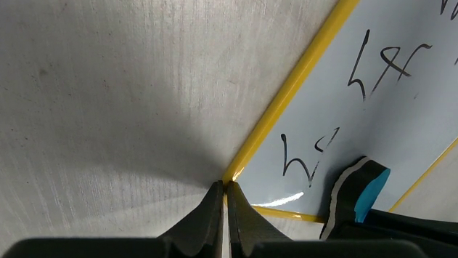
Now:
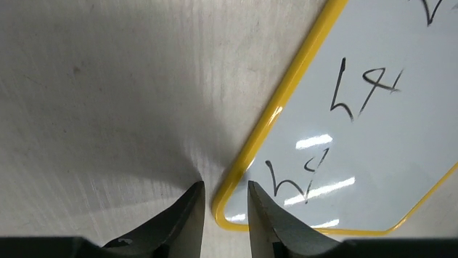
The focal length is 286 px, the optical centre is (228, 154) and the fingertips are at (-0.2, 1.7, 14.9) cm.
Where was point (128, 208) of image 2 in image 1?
[94, 223]
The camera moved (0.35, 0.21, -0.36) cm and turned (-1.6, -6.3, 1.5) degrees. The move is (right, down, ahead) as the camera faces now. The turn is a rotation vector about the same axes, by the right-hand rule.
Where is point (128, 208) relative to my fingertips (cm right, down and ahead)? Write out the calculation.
Same point in image 1: (94, 223)
Lens distortion: small
Corrected for the turn = (94, 223) rotated by (1.6, 6.3, -1.5) degrees = (133, 215)
Parallax in y = 215 − 208 = 7 px, too small to triangulate
Depth ≈ 13.9 cm
Right of the camera = (x − centre x) × depth / focal length = (128 − 228) × 13.9 / 286 = -4.9 cm
Down from the camera = (y − centre y) × depth / focal length = (208 − 154) × 13.9 / 286 = 2.6 cm
From the fingertips = (right, down, depth) − fingertips = (-4.9, 2.6, 13.9) − (-0.2, 1.7, 14.9) = (-4.7, 0.9, -1.0) cm
Between the fingers? maybe
